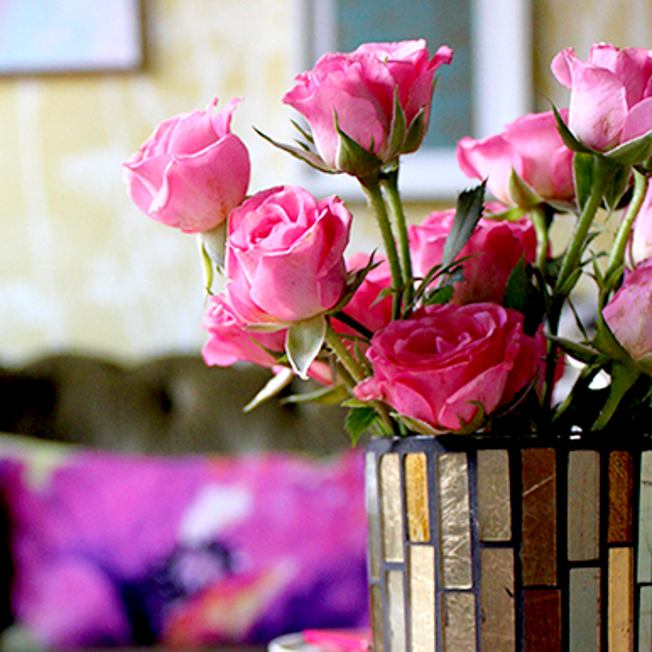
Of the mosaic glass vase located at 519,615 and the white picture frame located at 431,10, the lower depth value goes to the mosaic glass vase.
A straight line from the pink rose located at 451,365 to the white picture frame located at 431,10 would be 67 inches long.
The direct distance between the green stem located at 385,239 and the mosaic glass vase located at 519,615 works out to 5 inches.
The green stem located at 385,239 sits 24 inches from the camera.
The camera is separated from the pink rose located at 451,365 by 22 inches.
